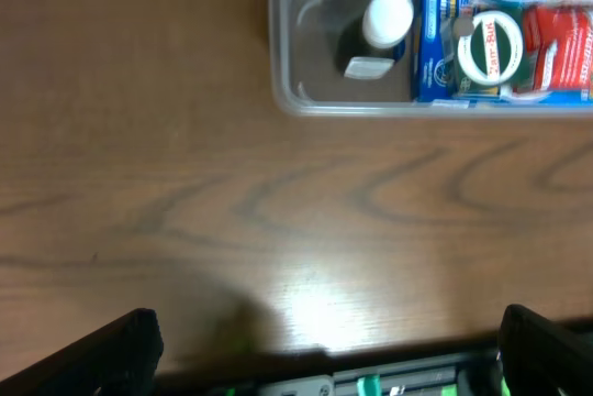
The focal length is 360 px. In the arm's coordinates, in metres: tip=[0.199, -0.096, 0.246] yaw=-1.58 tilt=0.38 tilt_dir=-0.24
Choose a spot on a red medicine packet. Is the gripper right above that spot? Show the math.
Red medicine packet: pixel (580, 37)
Going straight down, the gripper lands at: (297, 210)
Error right in the picture ≈ 0.221 m
Error up in the picture ≈ 0.147 m
Picture right, in the arm's axes = (cos(yaw), sin(yaw)) = (cos(-1.58), sin(-1.58)) = (-0.009, -1.000)
Picture up, in the arm's axes = (-sin(yaw), cos(yaw)) = (1.000, -0.009)
Move = error right * picture right + error up * picture up = 0.221 * (-0.009, -1.000) + 0.147 * (1.000, -0.009) = (0.145, -0.222) m
Goal = tip + move = (0.199, -0.096) + (0.145, -0.222) = (0.344, -0.318) m
Distance to move = sqrt(0.145^2 + (-0.222)^2) = 0.265 m
Lined up (within 0.02 m)? 0.265 >= 0.02, so no
